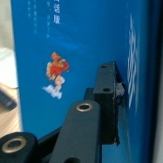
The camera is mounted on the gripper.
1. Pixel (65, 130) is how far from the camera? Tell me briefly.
Looking through the camera, pixel (65, 130) is about 65mm away.
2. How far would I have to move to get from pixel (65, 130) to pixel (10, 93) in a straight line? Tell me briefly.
Going straight from pixel (65, 130) to pixel (10, 93) covers 292mm.
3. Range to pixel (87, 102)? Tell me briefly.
The camera is separated from pixel (87, 102) by 80mm.
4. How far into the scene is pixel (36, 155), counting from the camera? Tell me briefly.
In camera coordinates, pixel (36, 155) has a depth of 65mm.
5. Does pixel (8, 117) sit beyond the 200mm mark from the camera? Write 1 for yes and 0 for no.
1
